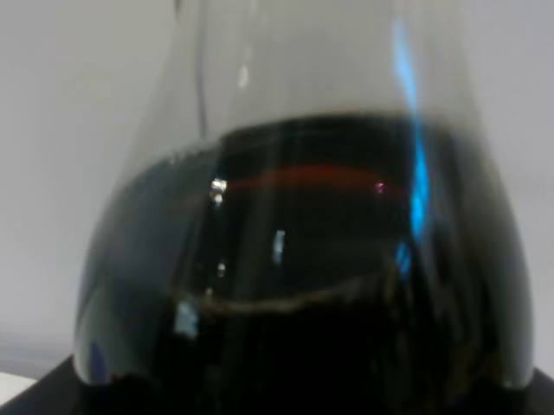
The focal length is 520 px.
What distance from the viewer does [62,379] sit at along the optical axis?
0.088 m

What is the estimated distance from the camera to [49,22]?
0.220 metres

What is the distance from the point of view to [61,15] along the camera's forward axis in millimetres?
219

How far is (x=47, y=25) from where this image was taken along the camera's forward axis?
0.221 m
